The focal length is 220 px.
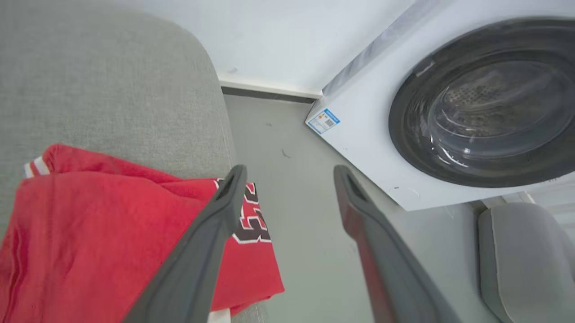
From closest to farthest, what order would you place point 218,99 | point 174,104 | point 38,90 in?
point 38,90 → point 174,104 → point 218,99

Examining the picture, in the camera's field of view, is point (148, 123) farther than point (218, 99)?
No

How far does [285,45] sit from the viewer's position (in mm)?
589

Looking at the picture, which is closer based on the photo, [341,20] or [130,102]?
[130,102]

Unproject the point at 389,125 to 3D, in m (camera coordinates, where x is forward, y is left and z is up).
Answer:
(0.680, -0.321, 0.105)

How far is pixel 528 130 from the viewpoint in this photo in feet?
1.68

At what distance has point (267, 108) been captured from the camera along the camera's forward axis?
0.80 metres

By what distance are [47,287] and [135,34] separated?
10.32 inches

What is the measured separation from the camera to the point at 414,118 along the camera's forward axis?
60.4cm

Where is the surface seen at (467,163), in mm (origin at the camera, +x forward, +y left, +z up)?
(639, -542, -12)

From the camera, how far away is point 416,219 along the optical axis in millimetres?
1061

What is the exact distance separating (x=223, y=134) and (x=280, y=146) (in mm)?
503

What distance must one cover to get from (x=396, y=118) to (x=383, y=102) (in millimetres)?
63

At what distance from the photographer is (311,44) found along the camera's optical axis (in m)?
0.61

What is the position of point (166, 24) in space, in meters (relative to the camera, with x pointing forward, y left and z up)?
(0.293, 0.161, 0.184)

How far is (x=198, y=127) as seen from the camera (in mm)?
253

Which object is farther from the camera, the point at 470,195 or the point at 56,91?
the point at 470,195

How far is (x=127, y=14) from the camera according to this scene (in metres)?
0.26

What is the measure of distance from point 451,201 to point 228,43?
945 millimetres

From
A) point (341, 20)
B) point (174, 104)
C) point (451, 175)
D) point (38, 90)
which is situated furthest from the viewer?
point (451, 175)

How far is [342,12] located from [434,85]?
0.28 m

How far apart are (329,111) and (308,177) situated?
0.24 m

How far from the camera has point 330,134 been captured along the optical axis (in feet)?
2.78
